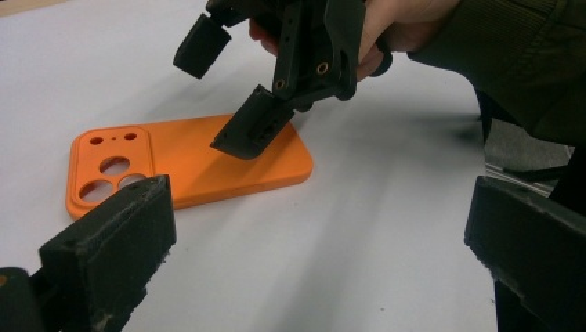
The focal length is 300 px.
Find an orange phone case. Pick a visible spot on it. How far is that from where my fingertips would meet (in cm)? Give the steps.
Where the fingertips would meet: pixel (318, 185), depth ≈ 11.4 cm
Orange phone case: pixel (120, 155), depth ≈ 19.0 cm
Ahead = object depth - fingertip depth = 19.0 - 11.4 = 7.6 cm
Right of the fingertips ≈ -11.9 cm
Down from the fingertips ≈ -1.4 cm
Distance = sqrt(ahead^2 + right^2 + down^2) = sqrt(7.6^2 + (-11.9)^2 + (-1.4)^2) = 14.2 cm
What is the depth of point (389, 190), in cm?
22.7
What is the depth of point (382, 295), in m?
0.168
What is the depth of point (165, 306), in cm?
14.6
